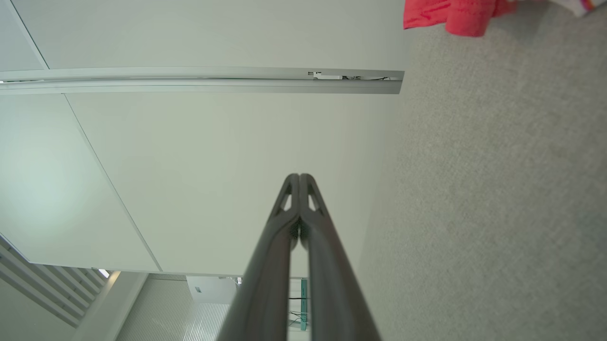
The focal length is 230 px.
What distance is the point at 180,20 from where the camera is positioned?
1.864 ft

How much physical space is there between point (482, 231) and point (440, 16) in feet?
0.537

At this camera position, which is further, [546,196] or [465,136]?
[465,136]

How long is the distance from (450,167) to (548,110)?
9.2 centimetres

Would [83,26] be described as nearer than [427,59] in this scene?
No

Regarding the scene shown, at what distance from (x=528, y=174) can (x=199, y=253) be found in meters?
1.197

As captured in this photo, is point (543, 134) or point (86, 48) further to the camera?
point (86, 48)

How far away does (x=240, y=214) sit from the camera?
0.937 metres

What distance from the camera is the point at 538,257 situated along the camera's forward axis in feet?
0.416

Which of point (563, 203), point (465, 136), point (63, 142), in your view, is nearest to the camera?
point (563, 203)

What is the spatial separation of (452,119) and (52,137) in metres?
1.144

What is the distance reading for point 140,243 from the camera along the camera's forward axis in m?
1.053

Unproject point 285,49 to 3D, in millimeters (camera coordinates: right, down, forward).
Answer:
(-46, -303, 597)

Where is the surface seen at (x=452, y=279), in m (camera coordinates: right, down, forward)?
(0.132, 0.100, 0.202)

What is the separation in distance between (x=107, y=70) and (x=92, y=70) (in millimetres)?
48

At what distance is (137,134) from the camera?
2.445ft

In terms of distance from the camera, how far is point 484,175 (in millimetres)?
168

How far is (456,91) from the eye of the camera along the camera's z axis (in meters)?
0.204

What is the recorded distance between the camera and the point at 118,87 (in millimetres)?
664

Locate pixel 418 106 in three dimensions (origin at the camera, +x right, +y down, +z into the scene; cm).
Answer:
(14.1, -7.4, 28.3)

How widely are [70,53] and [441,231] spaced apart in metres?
0.956

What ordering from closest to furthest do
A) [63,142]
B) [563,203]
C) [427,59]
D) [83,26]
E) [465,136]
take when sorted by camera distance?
[563,203]
[465,136]
[427,59]
[83,26]
[63,142]

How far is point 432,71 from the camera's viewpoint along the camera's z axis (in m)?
0.252
